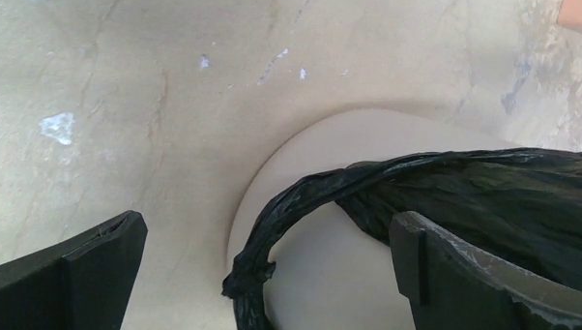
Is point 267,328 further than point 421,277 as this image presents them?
Yes

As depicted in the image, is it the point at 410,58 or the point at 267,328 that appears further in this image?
the point at 410,58

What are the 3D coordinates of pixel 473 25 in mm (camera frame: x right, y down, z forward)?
(162, -123, 361)

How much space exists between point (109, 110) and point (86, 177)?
1.56 inches

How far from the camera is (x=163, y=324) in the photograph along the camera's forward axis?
295 millimetres

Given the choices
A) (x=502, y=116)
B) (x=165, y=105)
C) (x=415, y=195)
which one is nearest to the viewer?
(x=415, y=195)

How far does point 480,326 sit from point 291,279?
0.127 metres

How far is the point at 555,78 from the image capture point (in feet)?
1.545

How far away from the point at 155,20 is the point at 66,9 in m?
0.042

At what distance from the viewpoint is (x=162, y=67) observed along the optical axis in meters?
0.231

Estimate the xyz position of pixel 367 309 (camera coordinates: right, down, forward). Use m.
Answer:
(0.033, 0.061, 0.177)

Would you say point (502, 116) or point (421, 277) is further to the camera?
point (502, 116)

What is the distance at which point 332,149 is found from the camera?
264 millimetres

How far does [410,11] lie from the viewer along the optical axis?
315mm

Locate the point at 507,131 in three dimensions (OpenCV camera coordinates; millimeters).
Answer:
(238, -37, 453)

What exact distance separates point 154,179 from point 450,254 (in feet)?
0.628

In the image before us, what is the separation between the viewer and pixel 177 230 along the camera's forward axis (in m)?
0.273

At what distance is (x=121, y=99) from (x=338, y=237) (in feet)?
0.450

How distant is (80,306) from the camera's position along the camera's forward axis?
108 millimetres

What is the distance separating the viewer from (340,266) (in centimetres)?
19.3

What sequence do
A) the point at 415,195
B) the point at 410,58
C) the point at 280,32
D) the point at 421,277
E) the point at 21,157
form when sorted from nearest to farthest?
the point at 421,277 < the point at 415,195 < the point at 21,157 < the point at 280,32 < the point at 410,58

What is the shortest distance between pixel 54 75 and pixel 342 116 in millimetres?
183

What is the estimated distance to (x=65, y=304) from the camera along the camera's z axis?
0.101 meters
